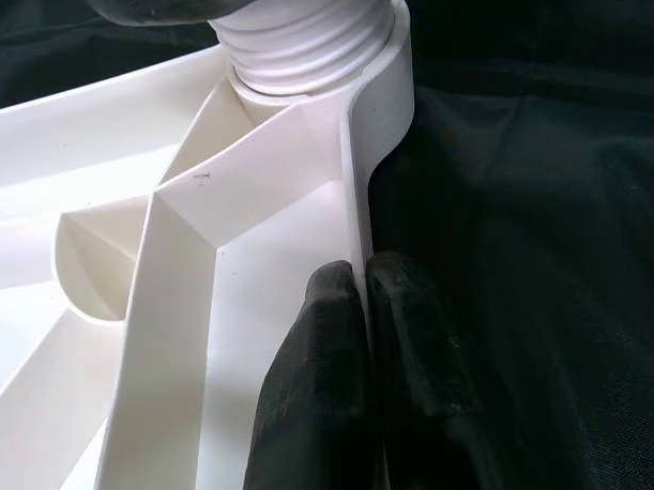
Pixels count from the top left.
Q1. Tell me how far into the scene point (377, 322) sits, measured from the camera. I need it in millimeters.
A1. 74 mm or so.

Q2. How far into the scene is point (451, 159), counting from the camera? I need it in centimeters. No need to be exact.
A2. Roughly 13 cm.

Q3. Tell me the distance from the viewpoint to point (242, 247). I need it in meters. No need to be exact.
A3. Roughly 0.15 m from the viewpoint.

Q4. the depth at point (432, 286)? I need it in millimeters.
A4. That's 74 mm.

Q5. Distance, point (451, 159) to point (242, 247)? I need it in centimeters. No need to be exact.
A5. Estimated: 7 cm.

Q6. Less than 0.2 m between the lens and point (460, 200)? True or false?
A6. true

